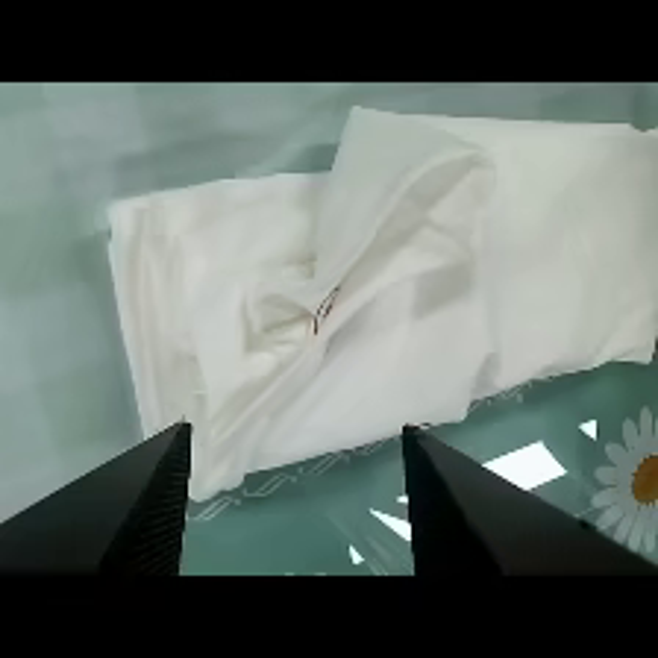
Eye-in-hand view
For the surface at (324,503) and the surface at (227,430), whose distance to the camera is larger? Answer: surface at (324,503)
What's the depth of the surface at (98,292) in this frame in centimetres? Answer: 33.9
For the surface at (304,506) and the surface at (171,251), which is farther from the camera? Answer: surface at (304,506)
Between the surface at (324,503) and the surface at (98,292), what's the distance in centimetres? Answer: 18.1
Estimate how far from the lens the surface at (92,280) is. I need it in centimetres. Answer: 33.6
what depth is the surface at (19,506) at
I need it in centimetres. Answer: 34.1
